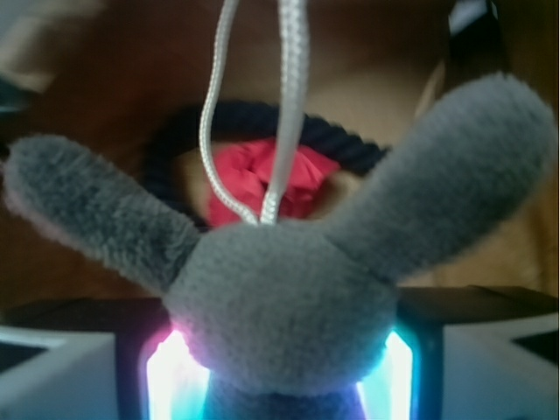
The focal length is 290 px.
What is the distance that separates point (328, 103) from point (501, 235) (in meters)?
0.111

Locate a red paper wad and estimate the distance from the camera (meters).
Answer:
(262, 179), 0.127 meters

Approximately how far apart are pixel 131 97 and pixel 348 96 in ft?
0.386

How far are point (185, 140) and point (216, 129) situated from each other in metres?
0.021

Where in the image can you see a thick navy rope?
(351, 144)

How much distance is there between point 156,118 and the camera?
16.3 cm

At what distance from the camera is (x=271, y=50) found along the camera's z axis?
0.499ft

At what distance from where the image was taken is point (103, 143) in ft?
0.520

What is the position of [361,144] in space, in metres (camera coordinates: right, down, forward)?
(0.046, -0.034, 0.138)

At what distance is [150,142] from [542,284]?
0.217 metres

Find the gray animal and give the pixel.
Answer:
(289, 297)

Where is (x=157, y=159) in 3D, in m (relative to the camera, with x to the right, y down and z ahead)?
(-0.060, -0.031, 0.160)

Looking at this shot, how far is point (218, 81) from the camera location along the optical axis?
6.32 inches

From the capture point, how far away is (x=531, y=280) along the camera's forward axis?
5.01 inches

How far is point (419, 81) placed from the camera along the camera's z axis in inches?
5.84

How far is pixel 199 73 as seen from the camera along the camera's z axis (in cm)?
15.6

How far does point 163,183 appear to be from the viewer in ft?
0.523
